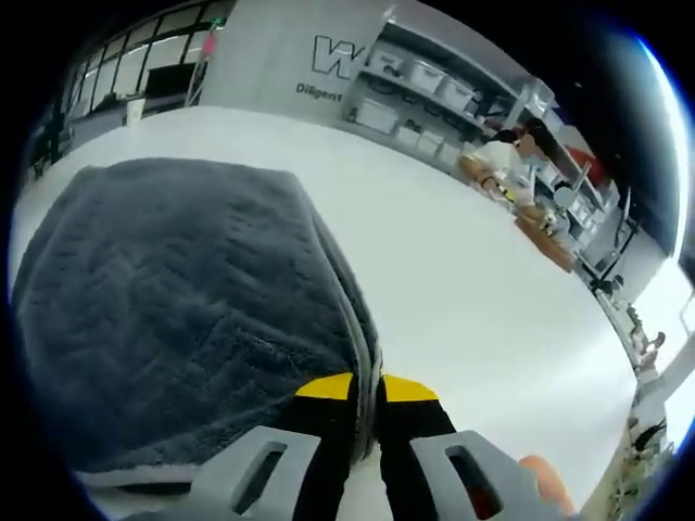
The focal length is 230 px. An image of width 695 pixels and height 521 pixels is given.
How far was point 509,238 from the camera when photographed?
1.826 ft

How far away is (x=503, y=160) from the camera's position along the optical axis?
3.392 ft

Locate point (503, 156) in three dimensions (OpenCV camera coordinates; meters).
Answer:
(0.839, -0.669, 1.033)

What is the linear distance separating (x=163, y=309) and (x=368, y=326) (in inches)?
4.78

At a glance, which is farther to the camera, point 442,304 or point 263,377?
point 442,304

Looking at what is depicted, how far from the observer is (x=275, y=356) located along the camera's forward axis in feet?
0.340

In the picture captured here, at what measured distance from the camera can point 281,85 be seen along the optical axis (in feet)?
5.763

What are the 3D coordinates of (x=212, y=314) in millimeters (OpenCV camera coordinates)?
(-79, 23, 104)

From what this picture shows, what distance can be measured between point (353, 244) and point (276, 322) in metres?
0.123

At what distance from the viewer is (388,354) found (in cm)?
14.3

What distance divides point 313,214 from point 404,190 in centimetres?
28.3

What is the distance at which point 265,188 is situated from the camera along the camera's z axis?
8.58 inches

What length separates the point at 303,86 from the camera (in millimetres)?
1812

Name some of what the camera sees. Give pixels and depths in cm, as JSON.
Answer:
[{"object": "towel", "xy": [185, 315], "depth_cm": 9.6}]

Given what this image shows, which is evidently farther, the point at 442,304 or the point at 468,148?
the point at 468,148

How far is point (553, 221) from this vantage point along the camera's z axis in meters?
0.948

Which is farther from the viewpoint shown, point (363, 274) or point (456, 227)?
point (456, 227)

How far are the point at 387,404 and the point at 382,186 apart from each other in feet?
1.276
